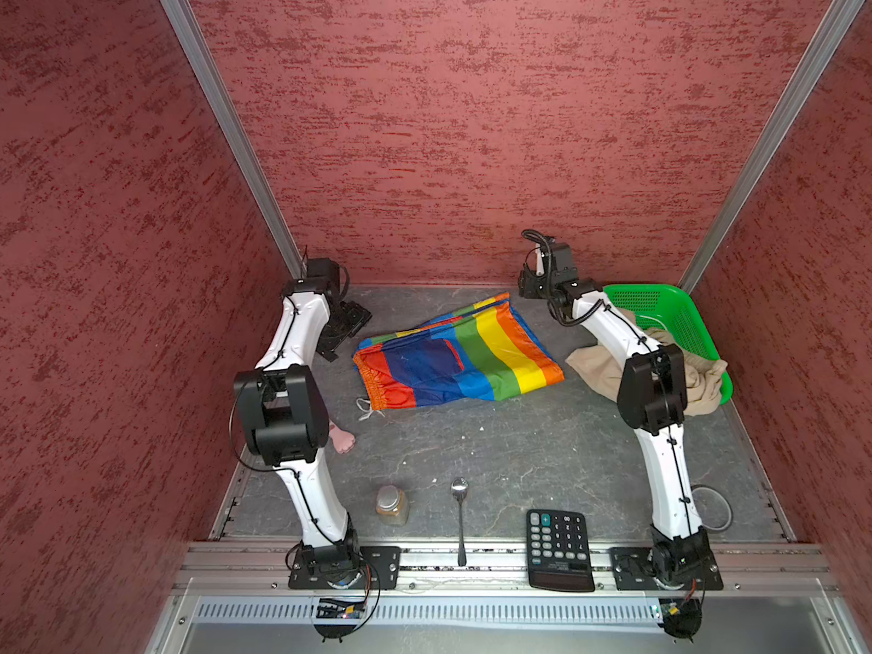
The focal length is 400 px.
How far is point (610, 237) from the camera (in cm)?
113.0
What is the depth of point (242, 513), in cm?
82.2
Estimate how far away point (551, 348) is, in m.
1.112
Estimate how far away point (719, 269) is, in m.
1.121
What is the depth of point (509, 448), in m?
0.913
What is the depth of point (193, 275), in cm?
78.1
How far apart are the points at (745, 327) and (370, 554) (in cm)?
101.6
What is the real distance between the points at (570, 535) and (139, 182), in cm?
99.2
